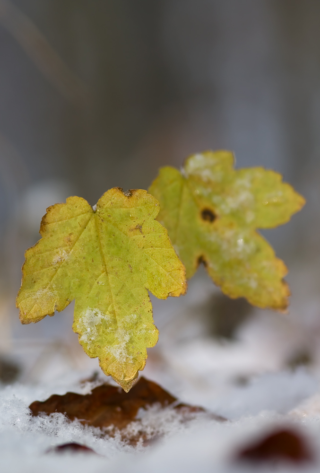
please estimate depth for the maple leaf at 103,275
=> Approx. 133 millimetres
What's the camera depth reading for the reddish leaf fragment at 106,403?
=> Approx. 139 millimetres
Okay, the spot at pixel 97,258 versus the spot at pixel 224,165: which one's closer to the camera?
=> The spot at pixel 97,258
